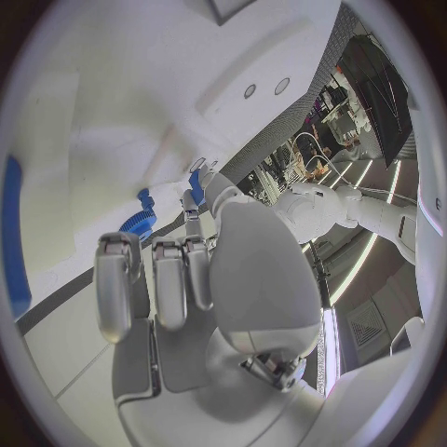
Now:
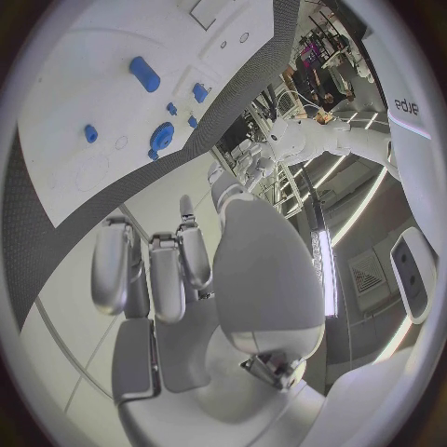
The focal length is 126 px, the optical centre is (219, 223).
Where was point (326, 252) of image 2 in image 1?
[330, 333]
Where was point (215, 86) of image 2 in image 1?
[223, 157]
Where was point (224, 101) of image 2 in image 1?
[231, 169]
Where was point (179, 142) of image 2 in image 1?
[168, 220]
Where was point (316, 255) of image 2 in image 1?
[319, 337]
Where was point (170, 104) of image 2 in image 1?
[144, 194]
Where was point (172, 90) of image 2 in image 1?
[144, 173]
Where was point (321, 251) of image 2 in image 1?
[325, 332]
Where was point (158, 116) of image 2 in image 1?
[126, 211]
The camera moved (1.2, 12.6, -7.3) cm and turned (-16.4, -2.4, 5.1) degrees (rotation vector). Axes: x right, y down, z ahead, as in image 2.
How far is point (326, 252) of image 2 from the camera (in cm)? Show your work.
Same point in image 1: (330, 333)
Lens distortion: too large to triangulate
Depth: about 50.3 cm
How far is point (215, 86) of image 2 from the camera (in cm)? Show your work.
Same point in image 1: (223, 157)
Lens distortion: too large to triangulate
Depth: about 22.8 cm
